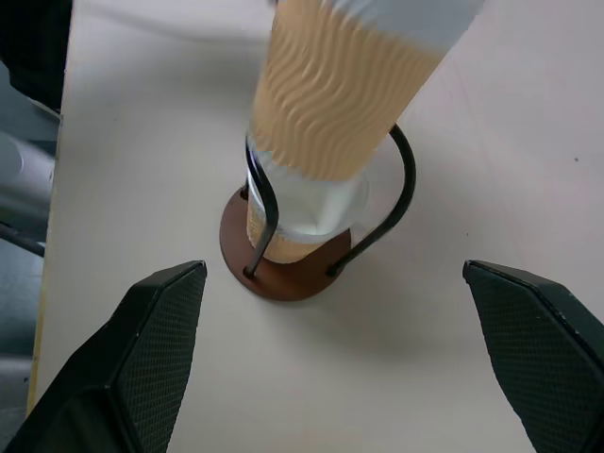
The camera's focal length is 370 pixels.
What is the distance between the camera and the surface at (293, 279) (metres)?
Somewhere near 0.277 metres.
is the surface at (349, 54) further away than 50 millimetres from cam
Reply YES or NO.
YES
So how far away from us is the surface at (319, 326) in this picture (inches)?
That's 10.8 inches.
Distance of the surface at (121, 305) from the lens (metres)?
It's about 0.071 metres away.
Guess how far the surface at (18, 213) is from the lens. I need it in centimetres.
It's 41.3 centimetres away.
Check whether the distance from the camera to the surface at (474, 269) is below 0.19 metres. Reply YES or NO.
YES
